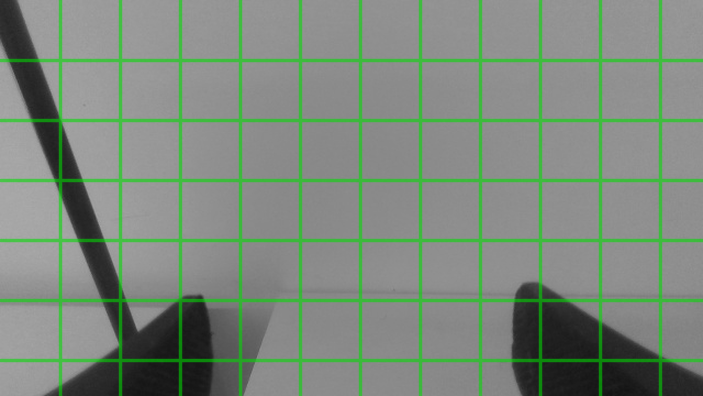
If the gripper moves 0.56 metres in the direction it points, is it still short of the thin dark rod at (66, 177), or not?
no
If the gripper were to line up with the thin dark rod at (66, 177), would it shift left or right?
left
